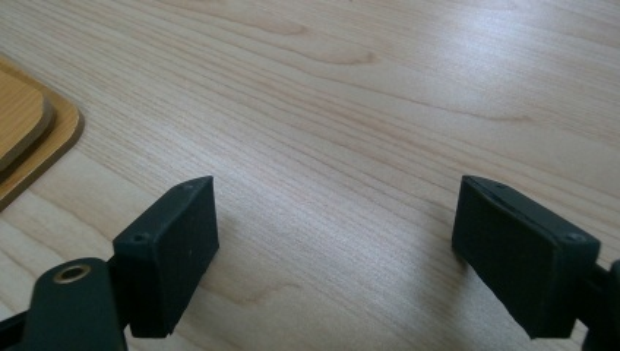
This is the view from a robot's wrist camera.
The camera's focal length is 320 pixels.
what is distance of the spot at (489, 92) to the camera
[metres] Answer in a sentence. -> The spot at (489, 92) is at a depth of 0.126 m.
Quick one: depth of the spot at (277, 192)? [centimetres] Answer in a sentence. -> The camera is separated from the spot at (277, 192) by 10.9 cm.
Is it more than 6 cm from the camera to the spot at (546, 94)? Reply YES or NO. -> YES
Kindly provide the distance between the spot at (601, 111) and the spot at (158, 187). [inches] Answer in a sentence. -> A string stretched from the spot at (601, 111) to the spot at (158, 187) would measure 6.6 in.
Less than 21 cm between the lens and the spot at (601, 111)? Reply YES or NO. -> YES
